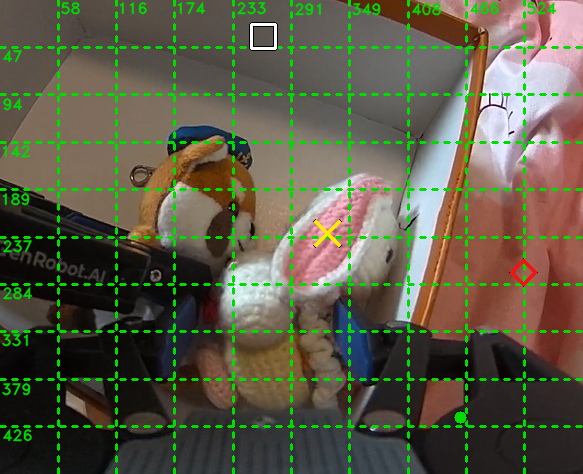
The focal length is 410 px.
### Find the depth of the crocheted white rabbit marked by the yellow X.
About 17.1 cm.

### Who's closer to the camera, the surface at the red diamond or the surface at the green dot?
The surface at the green dot is closer.

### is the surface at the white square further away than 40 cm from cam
no

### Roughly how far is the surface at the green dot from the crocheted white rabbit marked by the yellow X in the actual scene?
approx 11.8 cm

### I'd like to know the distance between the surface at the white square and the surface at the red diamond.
roughly 21.2 cm

